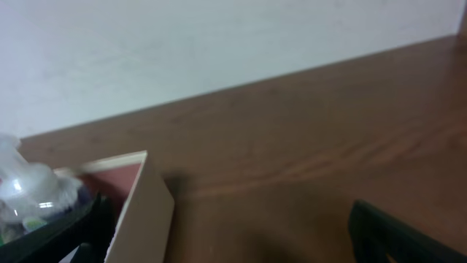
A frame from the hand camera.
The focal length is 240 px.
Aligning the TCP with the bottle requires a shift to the left.
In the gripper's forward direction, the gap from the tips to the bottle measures 10.0 cm.
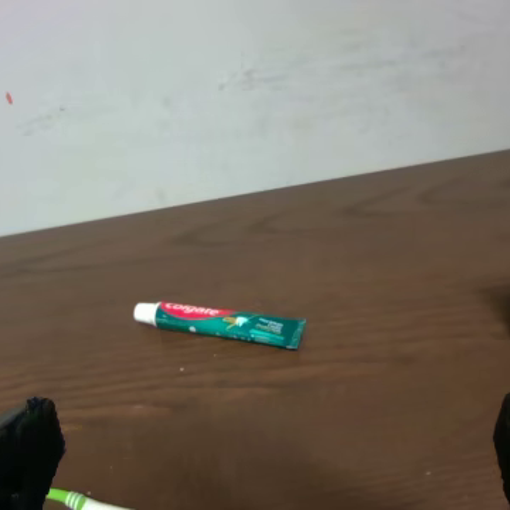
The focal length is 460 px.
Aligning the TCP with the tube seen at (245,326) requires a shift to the left.
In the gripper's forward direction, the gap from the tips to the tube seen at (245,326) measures 23.5 cm.
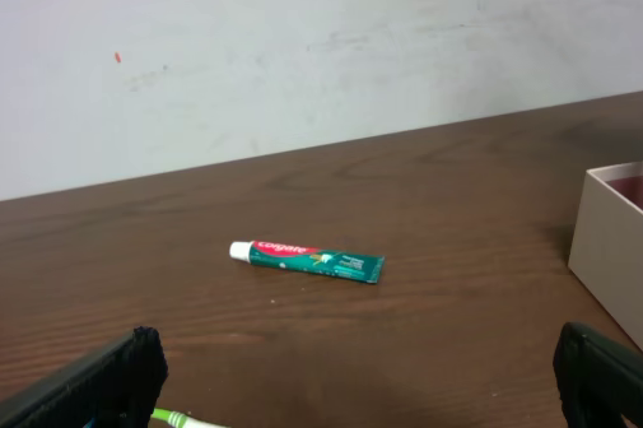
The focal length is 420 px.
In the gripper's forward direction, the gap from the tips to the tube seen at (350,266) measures 23.0 cm.
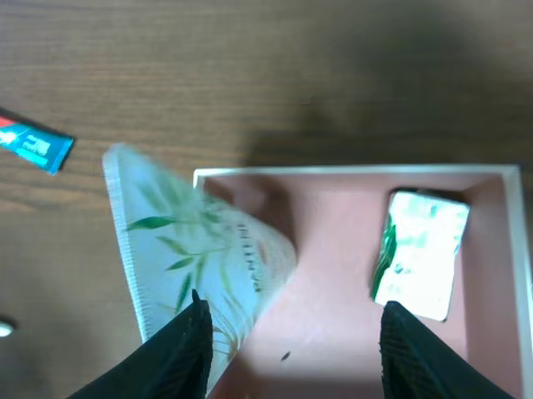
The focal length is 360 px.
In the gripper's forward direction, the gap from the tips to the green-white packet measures 3.5 cm.
